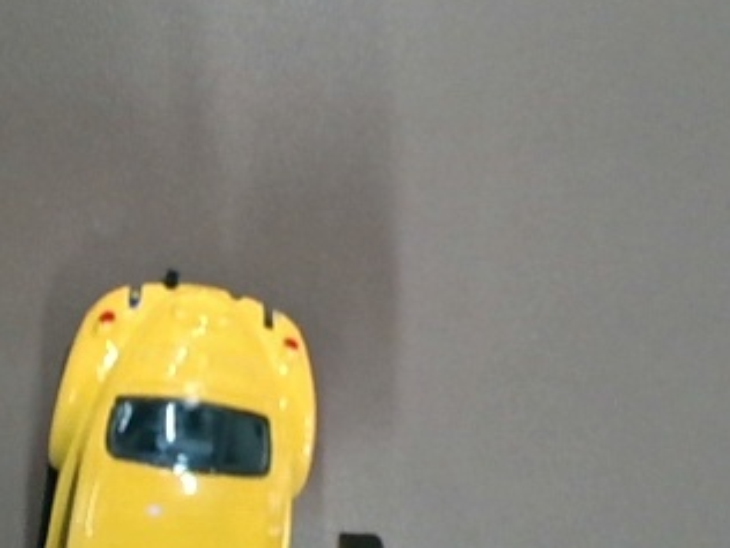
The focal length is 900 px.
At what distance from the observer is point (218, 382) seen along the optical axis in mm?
143

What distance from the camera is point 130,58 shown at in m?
0.156

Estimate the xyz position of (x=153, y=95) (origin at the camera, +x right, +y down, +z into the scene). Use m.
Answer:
(-0.038, -0.032, 0.158)

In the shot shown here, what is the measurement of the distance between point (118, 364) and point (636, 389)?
0.103m

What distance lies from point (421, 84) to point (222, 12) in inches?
1.54

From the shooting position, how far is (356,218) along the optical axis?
170 millimetres

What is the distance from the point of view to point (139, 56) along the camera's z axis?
0.156 m

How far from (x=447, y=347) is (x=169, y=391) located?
0.060 metres

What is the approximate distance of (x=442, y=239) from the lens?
6.85 inches

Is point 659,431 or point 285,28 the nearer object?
point 285,28

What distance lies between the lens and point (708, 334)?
0.190 meters

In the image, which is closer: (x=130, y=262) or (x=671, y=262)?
(x=130, y=262)

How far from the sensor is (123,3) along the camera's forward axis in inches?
6.08

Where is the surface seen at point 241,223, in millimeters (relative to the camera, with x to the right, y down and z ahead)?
(-23, -9, 164)

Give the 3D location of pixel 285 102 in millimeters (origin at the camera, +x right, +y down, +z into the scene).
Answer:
(-15, -31, 164)

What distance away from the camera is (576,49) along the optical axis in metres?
0.176

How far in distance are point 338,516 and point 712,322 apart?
83 millimetres

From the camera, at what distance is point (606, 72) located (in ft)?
0.583

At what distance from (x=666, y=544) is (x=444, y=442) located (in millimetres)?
52

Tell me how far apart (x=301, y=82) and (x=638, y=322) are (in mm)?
81
